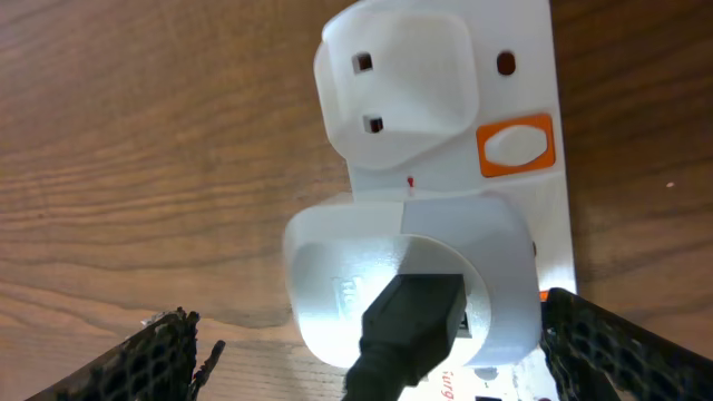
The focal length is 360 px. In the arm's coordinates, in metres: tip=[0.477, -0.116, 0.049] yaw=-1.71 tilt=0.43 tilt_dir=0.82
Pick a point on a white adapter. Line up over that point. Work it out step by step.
White adapter: at (435, 68)
Where the gripper would land: (358, 323)
Error right in the image ≈ 0.014 m
Error up in the image ≈ 0.069 m
Image right, in the arm's axes = (cos(yaw), sin(yaw)) = (cos(-1.71), sin(-1.71)) = (-0.139, -0.990)
Image up, in the arm's axes = (-sin(yaw), cos(yaw)) = (0.990, -0.139)
Move = error right * image right + error up * image up = 0.014 * (-0.139, -0.990) + 0.069 * (0.990, -0.139) = (0.066, -0.023) m
Goal = tip + move = (0.477, -0.116) + (0.066, -0.023) = (0.543, -0.139) m
Distance to move = sqrt(0.066^2 + (-0.023)^2) = 0.070 m
Lined up already (within 0.02 m)? 0.070 >= 0.02, so no
